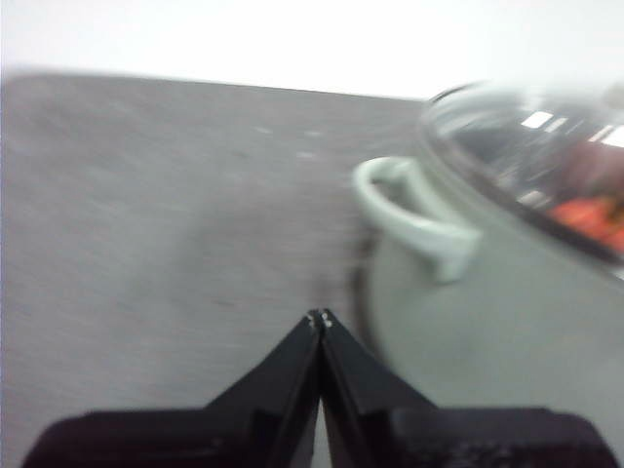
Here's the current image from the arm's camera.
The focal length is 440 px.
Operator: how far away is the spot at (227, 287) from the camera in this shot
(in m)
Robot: Looks like 0.311 m.
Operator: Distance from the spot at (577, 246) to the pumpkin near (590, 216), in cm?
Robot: About 11.7 cm apart.
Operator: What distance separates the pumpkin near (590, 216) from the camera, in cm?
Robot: 25.3 cm or so.
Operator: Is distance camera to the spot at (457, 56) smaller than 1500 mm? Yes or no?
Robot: yes
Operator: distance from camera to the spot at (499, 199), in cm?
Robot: Estimated at 17.6 cm.
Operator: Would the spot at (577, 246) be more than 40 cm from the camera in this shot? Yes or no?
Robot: no
